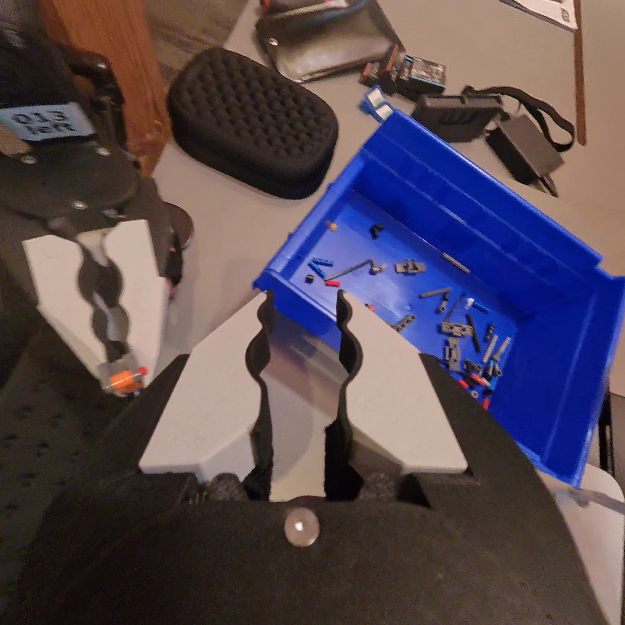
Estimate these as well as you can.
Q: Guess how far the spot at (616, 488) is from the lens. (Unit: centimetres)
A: 33.7
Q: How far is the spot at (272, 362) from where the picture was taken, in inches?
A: 11.8
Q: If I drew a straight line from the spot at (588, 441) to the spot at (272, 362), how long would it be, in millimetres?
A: 269
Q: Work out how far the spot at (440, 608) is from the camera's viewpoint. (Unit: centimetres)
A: 4.0
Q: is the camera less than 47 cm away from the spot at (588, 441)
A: Yes
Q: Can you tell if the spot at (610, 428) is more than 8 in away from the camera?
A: Yes
